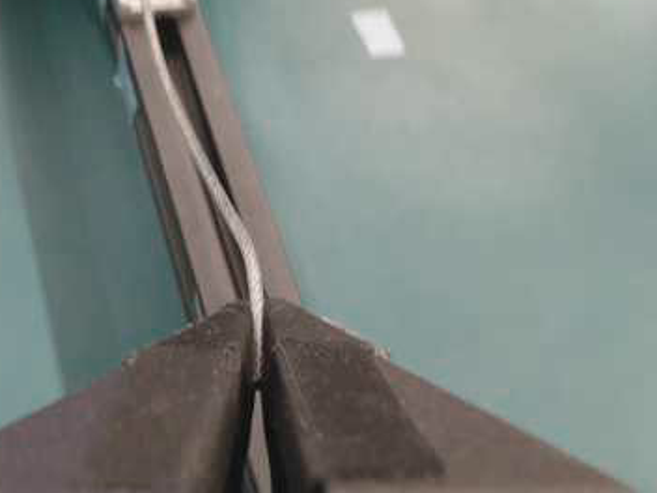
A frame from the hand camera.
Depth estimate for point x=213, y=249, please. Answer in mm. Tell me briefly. Close to 237 millimeters.
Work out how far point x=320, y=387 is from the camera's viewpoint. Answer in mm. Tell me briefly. The depth is 93 millimeters.
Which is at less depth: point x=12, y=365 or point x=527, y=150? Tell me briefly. Point x=12, y=365 sits closer.
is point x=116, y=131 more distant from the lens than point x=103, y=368 Yes
